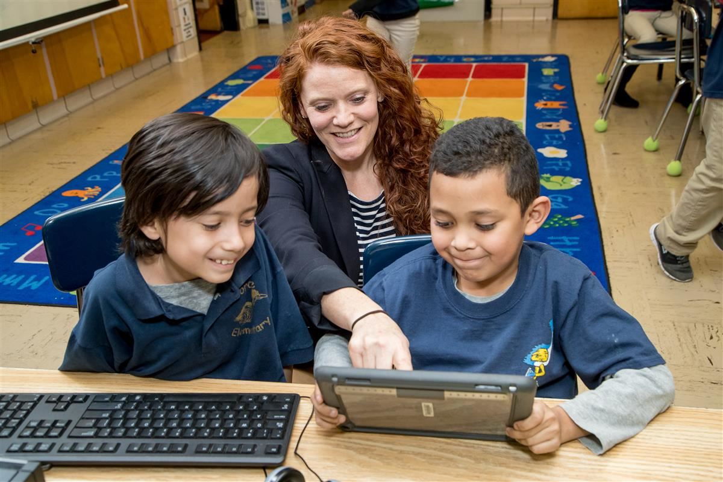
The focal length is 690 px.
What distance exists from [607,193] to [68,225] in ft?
9.06

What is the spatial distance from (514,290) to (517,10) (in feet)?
23.2

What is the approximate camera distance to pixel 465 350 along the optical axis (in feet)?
3.74

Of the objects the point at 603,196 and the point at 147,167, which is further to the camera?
the point at 603,196

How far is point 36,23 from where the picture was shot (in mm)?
4480

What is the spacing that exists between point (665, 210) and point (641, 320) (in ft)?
3.33

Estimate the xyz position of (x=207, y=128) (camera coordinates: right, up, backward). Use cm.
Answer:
(-25, 19, -114)

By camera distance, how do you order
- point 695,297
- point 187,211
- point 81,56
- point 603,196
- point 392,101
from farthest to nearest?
point 81,56
point 603,196
point 695,297
point 392,101
point 187,211

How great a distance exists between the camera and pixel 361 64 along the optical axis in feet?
4.93

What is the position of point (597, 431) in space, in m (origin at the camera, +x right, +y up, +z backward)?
(0.32, -0.25, -0.92)

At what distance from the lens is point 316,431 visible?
3.24ft

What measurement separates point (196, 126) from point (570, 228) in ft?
7.75

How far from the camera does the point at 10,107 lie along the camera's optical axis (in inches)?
175

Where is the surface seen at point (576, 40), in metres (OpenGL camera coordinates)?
(2.06, 1.91, -6.56)

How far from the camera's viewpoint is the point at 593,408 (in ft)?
3.10

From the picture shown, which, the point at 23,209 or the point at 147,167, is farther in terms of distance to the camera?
the point at 23,209

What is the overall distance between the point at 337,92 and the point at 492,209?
58 centimetres

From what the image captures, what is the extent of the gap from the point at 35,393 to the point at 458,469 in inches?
26.4

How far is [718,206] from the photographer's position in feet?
8.70

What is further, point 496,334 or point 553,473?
point 496,334

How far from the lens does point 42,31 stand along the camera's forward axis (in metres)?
4.50

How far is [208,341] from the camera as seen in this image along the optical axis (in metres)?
1.21

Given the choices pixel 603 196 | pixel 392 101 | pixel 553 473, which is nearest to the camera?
pixel 553 473
